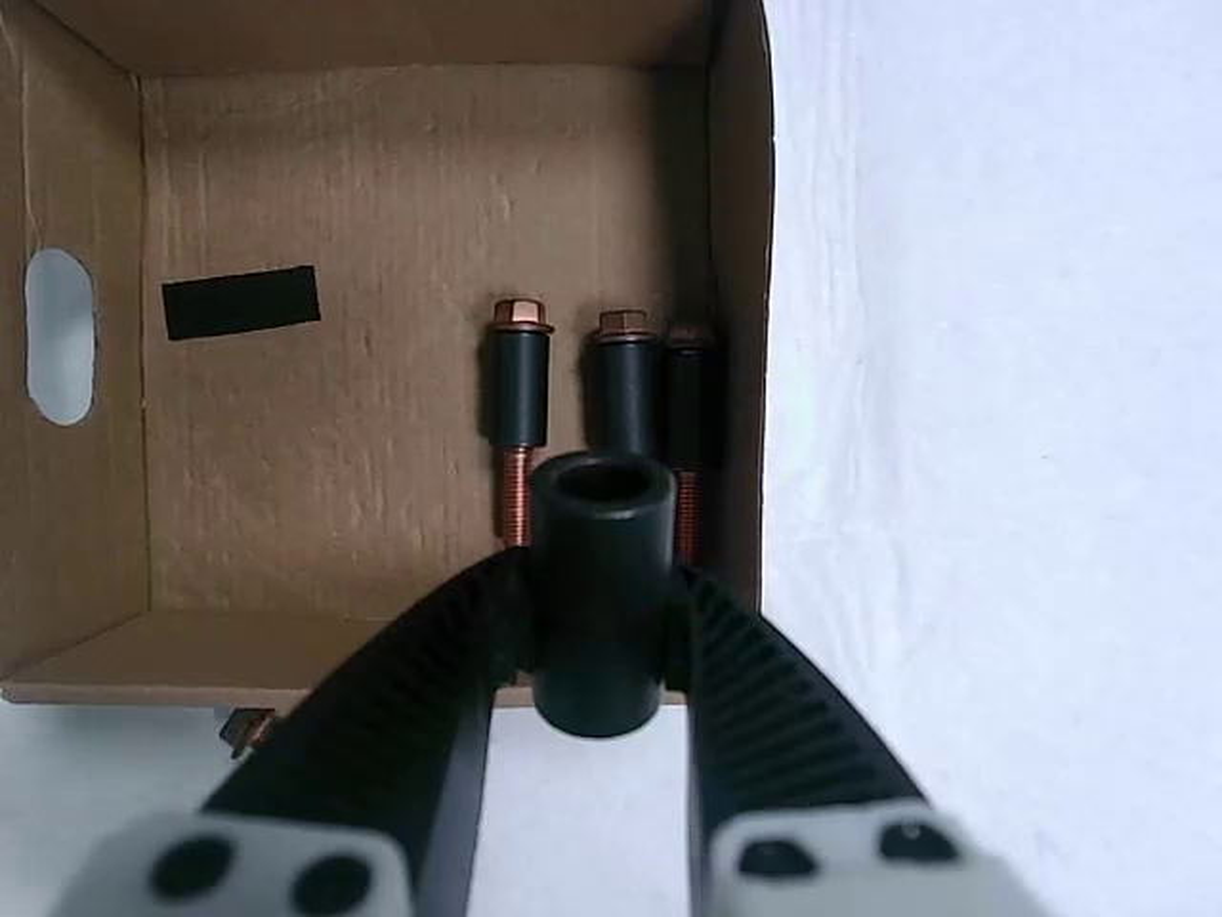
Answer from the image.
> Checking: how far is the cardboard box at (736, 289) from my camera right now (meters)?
Around 0.230 m.
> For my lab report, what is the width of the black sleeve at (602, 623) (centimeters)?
About 2.0 cm, judging by the image.
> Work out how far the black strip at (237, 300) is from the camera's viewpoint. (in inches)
Around 10.4 in.
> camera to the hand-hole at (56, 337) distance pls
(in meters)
It's roughly 0.271 m from the lens.
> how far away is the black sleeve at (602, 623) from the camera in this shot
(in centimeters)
Somewhere near 12.4 cm.
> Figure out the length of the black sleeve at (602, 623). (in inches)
Approximately 1.7 in.
